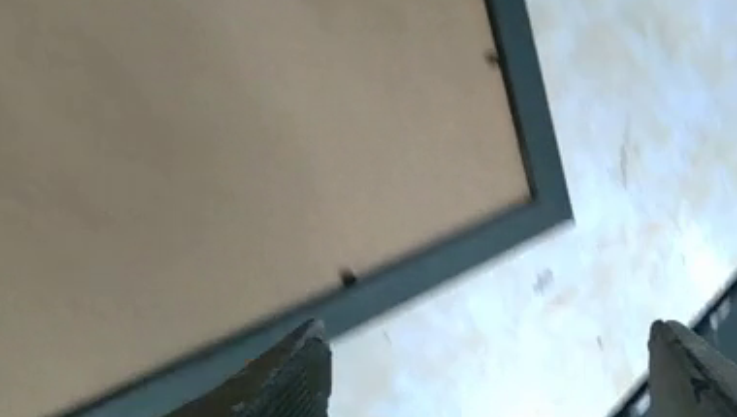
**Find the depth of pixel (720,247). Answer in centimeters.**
39.0 centimeters

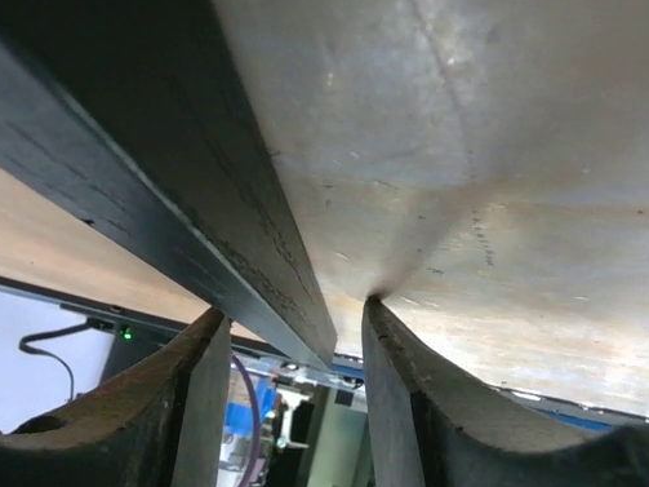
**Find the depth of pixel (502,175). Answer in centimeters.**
5.6 centimeters

